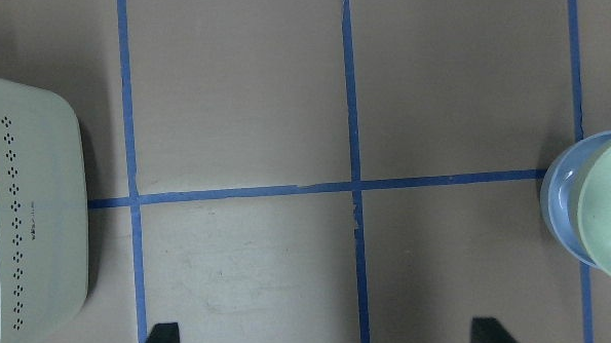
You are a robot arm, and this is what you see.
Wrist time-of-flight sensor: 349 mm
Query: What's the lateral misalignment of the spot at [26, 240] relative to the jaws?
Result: Left by 227 millimetres.
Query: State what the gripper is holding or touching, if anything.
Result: Nothing
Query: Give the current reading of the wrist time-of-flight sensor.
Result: The wrist time-of-flight sensor reads 349 mm.
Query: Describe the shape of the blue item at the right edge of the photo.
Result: It is round.
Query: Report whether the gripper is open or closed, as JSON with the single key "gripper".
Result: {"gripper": "open"}
